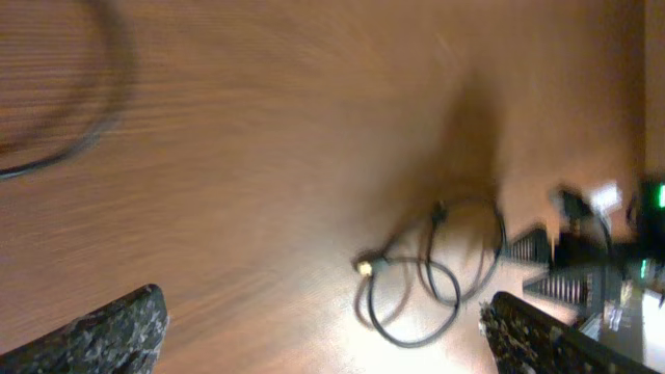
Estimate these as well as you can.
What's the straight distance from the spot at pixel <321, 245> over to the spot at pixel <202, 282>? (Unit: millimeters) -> That's roughly 115 millimetres.
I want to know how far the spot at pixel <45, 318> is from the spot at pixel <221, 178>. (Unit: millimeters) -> 151 millimetres or so.
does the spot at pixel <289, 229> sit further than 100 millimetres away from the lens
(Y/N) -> Y
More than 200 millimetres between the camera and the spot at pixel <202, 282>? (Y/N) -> Y
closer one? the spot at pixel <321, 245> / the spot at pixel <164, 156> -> Closer: the spot at pixel <164, 156>
